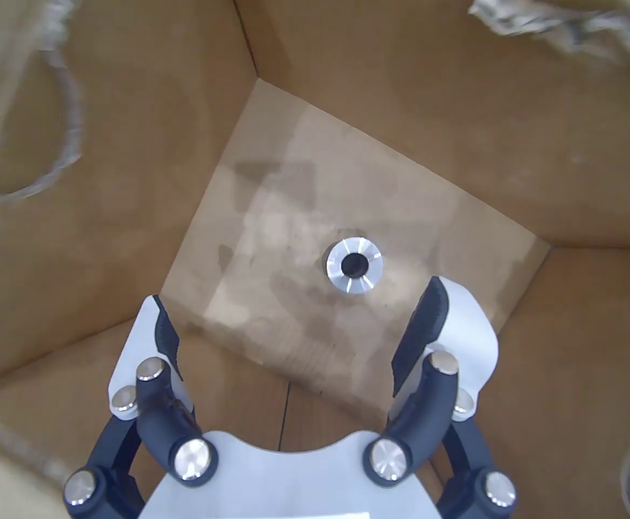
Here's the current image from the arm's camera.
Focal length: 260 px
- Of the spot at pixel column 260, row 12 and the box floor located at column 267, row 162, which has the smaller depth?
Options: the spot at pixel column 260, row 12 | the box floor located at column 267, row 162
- the spot at pixel column 260, row 12
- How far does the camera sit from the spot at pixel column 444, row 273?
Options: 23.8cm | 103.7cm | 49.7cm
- 23.8cm
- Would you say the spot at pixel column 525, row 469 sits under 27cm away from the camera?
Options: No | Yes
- Yes
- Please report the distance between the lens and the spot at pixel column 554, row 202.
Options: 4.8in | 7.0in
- 7.0in
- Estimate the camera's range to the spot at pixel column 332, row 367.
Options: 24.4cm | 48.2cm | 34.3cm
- 24.4cm
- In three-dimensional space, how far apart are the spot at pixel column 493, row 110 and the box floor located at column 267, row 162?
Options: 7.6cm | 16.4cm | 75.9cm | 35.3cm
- 16.4cm
